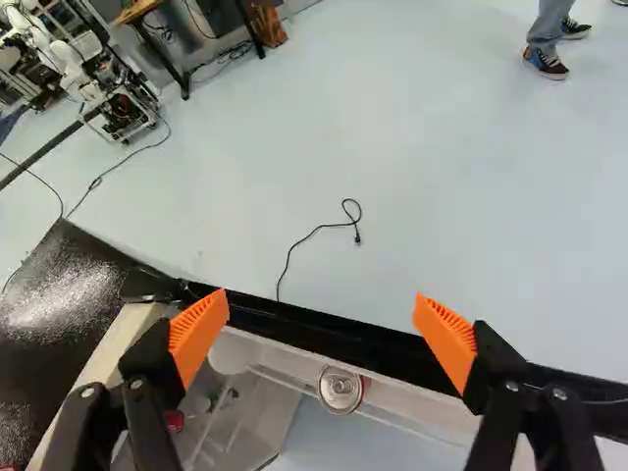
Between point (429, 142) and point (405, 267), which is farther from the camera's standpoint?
point (429, 142)

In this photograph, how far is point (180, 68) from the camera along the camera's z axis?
2.630 metres

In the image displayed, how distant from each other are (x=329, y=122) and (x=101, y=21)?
2.583 metres

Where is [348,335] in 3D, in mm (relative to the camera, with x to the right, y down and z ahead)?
(24, 87, 229)

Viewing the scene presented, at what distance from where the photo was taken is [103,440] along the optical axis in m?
0.097

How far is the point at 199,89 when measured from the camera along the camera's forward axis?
2.432 meters

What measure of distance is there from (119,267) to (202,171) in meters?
1.671

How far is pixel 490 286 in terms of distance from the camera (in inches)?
37.03

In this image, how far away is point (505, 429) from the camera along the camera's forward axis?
0.086 m

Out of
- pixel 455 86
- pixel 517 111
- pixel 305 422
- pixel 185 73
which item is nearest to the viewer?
pixel 305 422

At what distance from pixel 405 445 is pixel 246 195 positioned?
1.473m

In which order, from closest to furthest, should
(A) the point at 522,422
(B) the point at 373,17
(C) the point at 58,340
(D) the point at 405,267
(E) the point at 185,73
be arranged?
(A) the point at 522,422, (C) the point at 58,340, (D) the point at 405,267, (B) the point at 373,17, (E) the point at 185,73

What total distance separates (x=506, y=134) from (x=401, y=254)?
34.27 inches

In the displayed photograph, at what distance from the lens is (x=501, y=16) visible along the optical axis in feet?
5.483

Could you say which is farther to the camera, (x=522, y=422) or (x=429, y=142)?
(x=429, y=142)

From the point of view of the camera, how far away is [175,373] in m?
0.115

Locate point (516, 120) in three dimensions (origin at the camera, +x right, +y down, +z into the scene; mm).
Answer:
(1032, -673, 1245)

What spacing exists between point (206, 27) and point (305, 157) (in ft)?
7.610

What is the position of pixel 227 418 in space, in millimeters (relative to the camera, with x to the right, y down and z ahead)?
(-298, 531, 714)

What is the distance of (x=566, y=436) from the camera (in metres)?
0.081

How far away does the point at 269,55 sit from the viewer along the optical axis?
2.349 m

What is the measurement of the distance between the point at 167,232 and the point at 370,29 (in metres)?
2.382

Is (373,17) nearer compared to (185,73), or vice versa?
(373,17)
